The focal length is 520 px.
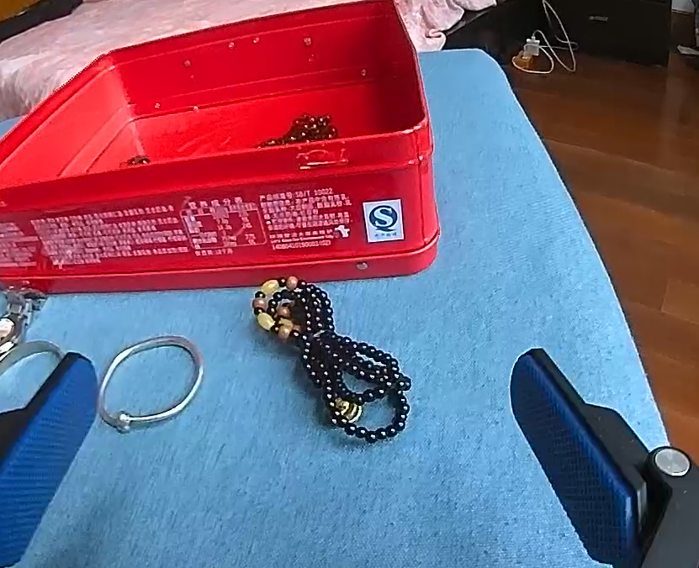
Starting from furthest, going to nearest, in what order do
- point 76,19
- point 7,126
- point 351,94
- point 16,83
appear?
point 76,19 > point 16,83 > point 7,126 > point 351,94

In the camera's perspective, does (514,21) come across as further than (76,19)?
Yes

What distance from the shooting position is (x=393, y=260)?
0.706 feet

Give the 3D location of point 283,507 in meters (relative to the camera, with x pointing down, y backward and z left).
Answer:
(0.071, -0.151, 0.019)

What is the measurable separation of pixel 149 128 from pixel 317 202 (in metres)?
0.256

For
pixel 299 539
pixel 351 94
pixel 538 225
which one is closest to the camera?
pixel 299 539

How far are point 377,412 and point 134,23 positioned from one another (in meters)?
1.119

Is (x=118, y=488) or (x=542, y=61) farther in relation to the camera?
(x=542, y=61)

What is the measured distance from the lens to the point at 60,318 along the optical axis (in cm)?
22.7

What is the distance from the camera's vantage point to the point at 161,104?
1.296 feet

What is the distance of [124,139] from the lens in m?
0.378

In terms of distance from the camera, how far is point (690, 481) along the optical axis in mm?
63

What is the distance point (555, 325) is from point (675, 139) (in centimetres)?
137.4

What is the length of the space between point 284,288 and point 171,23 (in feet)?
3.033

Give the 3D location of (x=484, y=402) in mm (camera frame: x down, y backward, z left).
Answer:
(41, -170, -46)

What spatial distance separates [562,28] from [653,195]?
95.5 cm

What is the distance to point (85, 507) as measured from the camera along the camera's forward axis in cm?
15.2

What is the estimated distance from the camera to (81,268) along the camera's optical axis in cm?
22.6

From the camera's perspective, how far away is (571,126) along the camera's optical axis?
4.300 ft

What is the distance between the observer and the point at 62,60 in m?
0.827

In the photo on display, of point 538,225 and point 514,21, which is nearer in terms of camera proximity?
point 538,225

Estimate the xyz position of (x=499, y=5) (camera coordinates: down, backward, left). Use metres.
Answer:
(-0.896, -1.476, -0.516)

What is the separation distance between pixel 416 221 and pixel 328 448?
0.094 m
